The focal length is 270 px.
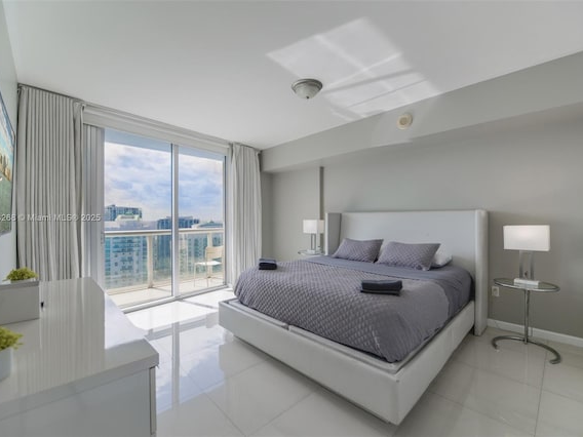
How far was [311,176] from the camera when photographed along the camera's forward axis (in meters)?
4.90

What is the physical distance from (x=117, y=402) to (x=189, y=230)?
384cm

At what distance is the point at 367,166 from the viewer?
165 inches

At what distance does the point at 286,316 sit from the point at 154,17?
2.41 m

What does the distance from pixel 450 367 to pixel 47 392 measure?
2.62 meters

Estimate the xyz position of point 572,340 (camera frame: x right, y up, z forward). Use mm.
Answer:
(2738, -1185, 2562)

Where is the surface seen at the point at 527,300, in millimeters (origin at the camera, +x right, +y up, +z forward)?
(2199, -761, 2462)

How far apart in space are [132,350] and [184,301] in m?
3.45

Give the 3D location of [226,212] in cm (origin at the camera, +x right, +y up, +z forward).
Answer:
(-117, 10, 492)

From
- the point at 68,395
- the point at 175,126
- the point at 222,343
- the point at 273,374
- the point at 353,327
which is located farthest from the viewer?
the point at 175,126

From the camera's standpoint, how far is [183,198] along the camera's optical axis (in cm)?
438

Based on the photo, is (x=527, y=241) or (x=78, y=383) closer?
(x=78, y=383)

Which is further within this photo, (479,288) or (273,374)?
(479,288)

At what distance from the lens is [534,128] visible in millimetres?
2769

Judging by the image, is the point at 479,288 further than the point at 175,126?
No

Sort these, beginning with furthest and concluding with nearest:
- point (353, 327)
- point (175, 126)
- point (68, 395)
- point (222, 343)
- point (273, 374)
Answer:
point (175, 126) → point (222, 343) → point (273, 374) → point (353, 327) → point (68, 395)

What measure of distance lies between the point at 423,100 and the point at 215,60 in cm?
227

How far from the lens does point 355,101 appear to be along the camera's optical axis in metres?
3.08

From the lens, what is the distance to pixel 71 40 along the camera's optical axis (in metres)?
2.11

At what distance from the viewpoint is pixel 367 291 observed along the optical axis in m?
2.06

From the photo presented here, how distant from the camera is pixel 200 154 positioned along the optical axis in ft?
15.1

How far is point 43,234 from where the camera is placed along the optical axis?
9.39 ft

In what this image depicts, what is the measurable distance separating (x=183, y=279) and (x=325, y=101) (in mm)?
3614
